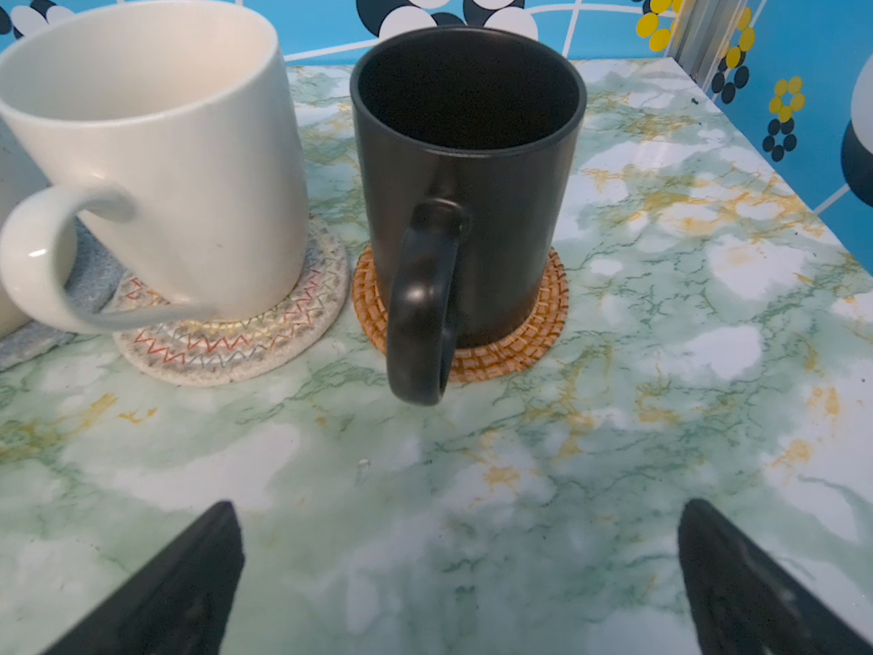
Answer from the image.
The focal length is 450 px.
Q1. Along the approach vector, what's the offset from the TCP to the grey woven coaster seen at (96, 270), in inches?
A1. 5.2 in

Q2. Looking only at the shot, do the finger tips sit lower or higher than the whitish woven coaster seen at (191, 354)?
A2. lower

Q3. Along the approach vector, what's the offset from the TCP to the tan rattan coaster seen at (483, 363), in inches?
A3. 3.9 in

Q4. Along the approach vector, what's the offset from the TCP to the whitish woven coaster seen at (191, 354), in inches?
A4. 3.7 in

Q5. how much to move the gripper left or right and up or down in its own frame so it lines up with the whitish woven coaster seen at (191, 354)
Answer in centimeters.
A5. left: 11.1 cm, down: 2.9 cm

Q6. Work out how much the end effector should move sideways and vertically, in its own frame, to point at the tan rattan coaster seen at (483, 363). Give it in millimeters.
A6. right: 15 mm, down: 36 mm

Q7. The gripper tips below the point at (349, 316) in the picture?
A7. yes

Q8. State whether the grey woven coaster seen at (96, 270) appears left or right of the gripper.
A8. left

